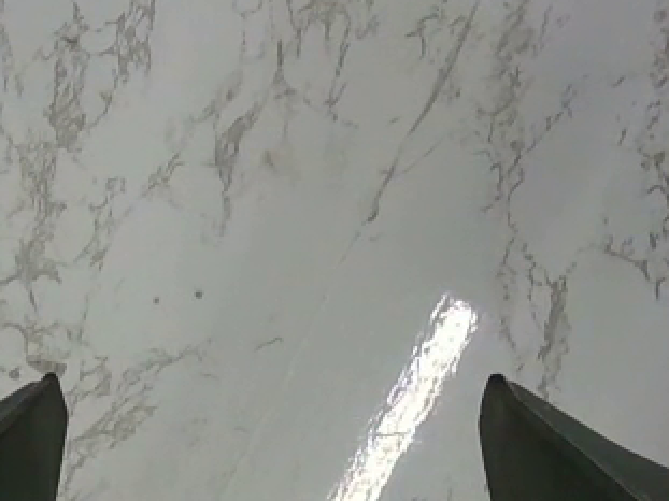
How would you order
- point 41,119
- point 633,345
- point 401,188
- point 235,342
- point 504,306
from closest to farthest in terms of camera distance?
point 633,345
point 504,306
point 401,188
point 235,342
point 41,119

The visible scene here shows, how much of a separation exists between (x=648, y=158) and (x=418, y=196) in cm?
7.7

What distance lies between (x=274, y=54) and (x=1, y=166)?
0.535ft

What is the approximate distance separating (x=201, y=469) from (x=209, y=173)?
12.2cm

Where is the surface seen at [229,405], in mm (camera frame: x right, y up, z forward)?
(-42, -62, 333)

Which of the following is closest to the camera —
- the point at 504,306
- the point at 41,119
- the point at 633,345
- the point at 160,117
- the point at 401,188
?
the point at 633,345

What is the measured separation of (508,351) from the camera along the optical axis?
0.284 meters

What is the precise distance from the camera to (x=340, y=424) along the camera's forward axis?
1.013ft

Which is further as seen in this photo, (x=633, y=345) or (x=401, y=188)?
(x=401, y=188)

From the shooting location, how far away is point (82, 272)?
1.243 feet

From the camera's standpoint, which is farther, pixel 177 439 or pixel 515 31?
pixel 177 439

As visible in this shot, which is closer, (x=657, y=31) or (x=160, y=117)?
(x=657, y=31)

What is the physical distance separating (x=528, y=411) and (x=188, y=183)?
0.826 ft

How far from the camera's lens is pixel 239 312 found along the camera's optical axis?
336 mm

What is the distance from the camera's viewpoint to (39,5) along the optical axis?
41.5cm

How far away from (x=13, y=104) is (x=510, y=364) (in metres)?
0.279

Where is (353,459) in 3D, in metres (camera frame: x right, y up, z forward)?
(0.007, -0.076, 0.305)

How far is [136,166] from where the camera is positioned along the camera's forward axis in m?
0.371

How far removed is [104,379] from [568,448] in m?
0.289

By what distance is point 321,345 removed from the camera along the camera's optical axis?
0.317 meters

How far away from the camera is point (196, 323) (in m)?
0.345

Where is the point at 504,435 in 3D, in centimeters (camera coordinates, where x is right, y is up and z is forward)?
(2.8, -3.0, 13.9)

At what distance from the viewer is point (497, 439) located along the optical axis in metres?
0.142
